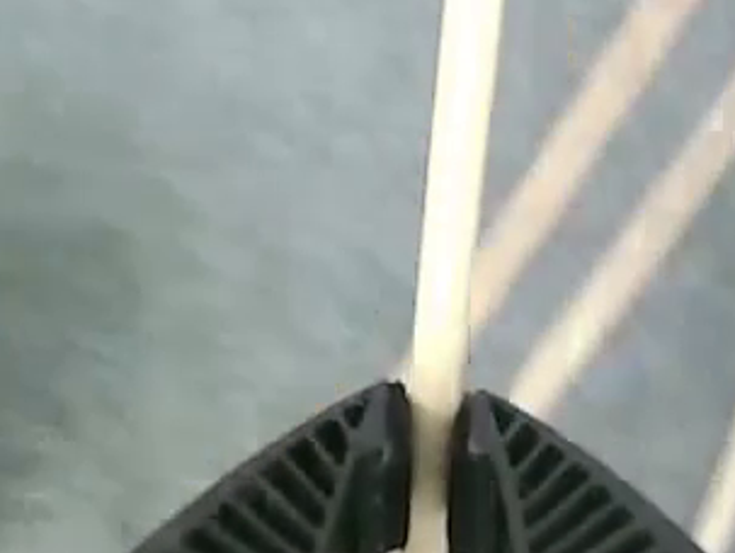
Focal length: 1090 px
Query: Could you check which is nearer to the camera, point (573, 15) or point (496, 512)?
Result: point (496, 512)
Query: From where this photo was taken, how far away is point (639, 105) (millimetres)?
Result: 274
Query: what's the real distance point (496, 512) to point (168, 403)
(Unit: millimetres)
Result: 169
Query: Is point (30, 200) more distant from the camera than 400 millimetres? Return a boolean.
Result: false
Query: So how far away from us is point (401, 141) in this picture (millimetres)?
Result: 280
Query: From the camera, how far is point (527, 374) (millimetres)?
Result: 264
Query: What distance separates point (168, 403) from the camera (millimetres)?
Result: 274
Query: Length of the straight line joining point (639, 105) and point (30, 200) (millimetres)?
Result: 157
